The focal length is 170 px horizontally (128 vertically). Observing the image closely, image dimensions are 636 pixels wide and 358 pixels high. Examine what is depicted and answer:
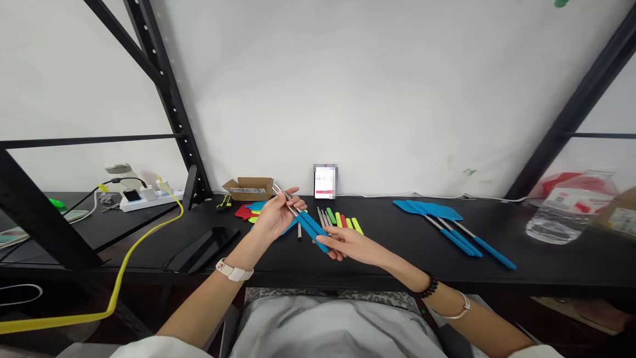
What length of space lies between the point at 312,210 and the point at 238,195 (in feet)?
0.897

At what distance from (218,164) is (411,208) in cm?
69.6

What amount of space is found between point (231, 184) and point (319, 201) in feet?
1.129

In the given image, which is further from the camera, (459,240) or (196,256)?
(196,256)

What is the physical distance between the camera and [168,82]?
0.480 metres

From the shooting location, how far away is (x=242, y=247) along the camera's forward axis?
257 millimetres

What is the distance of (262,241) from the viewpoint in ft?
0.857

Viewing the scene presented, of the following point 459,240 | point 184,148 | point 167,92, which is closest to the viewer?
point 459,240

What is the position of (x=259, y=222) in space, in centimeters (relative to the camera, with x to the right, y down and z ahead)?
(-9.4, 9.2, 27.1)

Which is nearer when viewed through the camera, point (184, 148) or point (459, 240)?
point (459, 240)

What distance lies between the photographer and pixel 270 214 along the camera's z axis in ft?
0.905

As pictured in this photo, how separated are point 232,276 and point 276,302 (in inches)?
10.00

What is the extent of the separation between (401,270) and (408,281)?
22 mm

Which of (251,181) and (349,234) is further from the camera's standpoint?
(251,181)

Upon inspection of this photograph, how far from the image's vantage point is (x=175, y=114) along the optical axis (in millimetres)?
531

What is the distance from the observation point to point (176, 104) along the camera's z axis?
1.686 ft

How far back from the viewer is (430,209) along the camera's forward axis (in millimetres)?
553

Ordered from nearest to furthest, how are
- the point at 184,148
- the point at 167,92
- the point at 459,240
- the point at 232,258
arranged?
the point at 232,258
the point at 459,240
the point at 167,92
the point at 184,148

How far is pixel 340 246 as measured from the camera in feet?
0.874

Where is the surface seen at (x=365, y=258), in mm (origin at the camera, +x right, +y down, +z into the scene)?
(70, 155, 253)

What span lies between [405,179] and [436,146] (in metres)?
0.173

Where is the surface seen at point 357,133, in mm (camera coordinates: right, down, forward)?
(128, -198, 591)

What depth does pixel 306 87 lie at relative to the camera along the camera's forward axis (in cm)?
54.1
